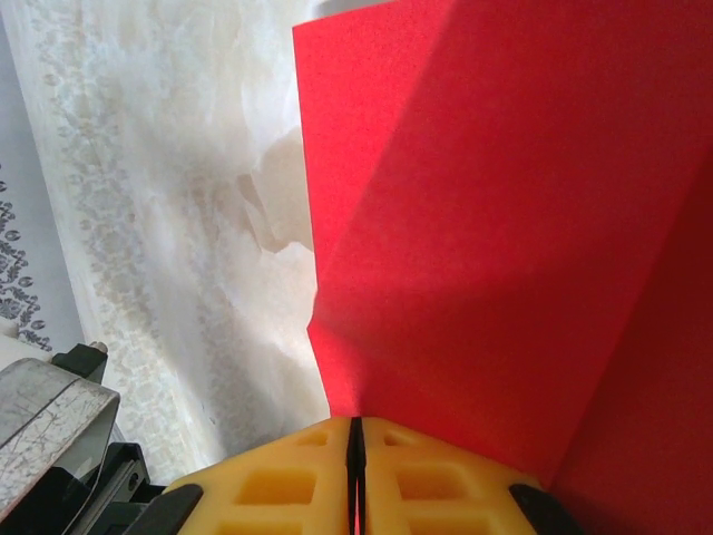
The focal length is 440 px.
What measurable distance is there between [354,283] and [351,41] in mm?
43

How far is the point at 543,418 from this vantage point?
0.064m

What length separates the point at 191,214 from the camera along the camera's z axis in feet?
0.509

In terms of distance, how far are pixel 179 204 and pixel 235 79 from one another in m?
0.067

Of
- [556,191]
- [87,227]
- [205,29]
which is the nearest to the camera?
[556,191]

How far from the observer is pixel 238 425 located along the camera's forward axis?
167 mm

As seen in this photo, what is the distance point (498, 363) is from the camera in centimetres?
6.7

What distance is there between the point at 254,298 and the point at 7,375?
6.0cm

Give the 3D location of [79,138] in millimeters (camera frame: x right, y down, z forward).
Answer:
(-178, -86, 279)

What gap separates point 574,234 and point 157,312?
8.51 inches

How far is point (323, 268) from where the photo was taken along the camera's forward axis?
0.313 feet

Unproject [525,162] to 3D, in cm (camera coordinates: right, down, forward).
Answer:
(2.2, -1.4, 5.7)

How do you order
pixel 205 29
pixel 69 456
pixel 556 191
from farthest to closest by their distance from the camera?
pixel 205 29 → pixel 69 456 → pixel 556 191

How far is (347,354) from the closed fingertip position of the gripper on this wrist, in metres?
0.018

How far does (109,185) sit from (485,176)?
243 mm

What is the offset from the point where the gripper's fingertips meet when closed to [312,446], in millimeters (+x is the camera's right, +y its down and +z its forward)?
(-8, -5, -18)

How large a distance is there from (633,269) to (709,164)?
0.013 metres

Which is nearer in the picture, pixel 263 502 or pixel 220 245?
pixel 263 502

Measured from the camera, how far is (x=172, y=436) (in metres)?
0.271

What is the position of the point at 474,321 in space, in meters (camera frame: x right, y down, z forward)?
(0.018, 0.008, 0.069)

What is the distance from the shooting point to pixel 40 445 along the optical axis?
8.5 centimetres

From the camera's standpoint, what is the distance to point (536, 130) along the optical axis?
0.054m

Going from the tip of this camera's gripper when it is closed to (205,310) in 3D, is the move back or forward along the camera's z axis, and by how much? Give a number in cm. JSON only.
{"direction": "forward", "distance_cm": 7.3}

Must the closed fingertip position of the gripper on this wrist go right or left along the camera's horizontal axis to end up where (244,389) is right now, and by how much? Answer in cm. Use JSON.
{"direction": "left", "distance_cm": 4.0}

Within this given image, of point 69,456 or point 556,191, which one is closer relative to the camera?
point 556,191

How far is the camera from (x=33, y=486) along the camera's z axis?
82 mm

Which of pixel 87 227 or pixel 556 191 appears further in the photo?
pixel 87 227
